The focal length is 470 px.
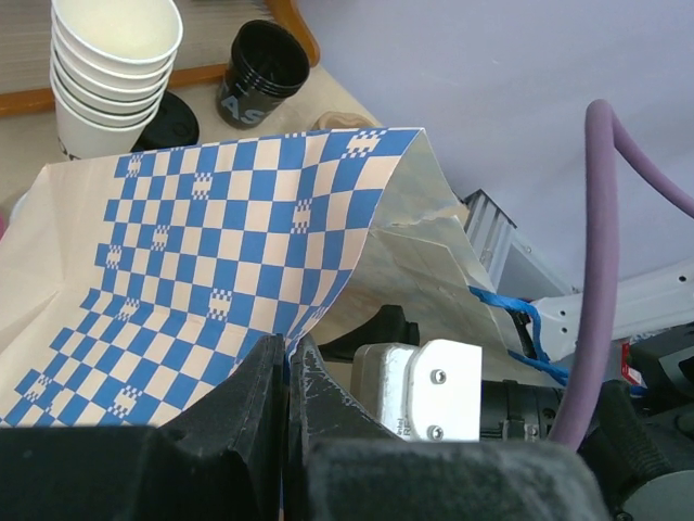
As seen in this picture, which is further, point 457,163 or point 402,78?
point 457,163

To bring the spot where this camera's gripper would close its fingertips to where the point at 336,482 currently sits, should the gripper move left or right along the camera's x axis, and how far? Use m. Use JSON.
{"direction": "right", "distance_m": 0.018}

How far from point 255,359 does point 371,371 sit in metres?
0.073

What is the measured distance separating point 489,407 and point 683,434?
0.253 ft

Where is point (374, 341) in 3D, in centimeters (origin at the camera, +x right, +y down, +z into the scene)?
(1.4, 4.2, 24.2)

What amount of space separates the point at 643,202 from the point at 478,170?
0.795 feet

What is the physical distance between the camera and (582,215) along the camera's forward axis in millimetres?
782

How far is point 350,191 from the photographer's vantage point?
0.151 m

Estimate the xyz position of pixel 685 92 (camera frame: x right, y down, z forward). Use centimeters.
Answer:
(41.0, -20.3, 59.4)

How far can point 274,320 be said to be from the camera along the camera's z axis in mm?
165

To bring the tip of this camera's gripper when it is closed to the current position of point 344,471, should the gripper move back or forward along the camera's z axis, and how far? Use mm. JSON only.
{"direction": "back", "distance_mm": 116}

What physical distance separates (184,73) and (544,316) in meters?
0.512

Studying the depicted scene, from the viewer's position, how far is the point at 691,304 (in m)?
0.439

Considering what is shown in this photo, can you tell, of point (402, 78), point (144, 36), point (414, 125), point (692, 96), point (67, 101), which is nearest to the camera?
point (144, 36)

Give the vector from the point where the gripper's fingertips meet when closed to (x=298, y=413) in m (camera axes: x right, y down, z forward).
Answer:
(0.010, 0.001, -0.064)

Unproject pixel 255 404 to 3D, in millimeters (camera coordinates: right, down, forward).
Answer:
(-17, 27, 86)

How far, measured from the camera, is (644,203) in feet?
2.370

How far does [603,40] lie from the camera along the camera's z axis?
0.587 meters

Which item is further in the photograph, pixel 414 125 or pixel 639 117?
pixel 414 125

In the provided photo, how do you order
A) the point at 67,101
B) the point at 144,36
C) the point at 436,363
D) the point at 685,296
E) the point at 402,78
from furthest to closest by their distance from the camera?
the point at 402,78
the point at 685,296
the point at 67,101
the point at 144,36
the point at 436,363

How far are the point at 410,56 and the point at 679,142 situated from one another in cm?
37.6

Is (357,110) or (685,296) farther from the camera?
(357,110)

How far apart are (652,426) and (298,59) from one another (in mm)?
488

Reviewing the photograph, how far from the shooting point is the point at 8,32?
454 millimetres

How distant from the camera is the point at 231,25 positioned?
62.9 cm

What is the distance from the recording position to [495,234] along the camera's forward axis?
0.815 meters

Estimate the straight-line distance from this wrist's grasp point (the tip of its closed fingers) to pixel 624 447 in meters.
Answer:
0.132
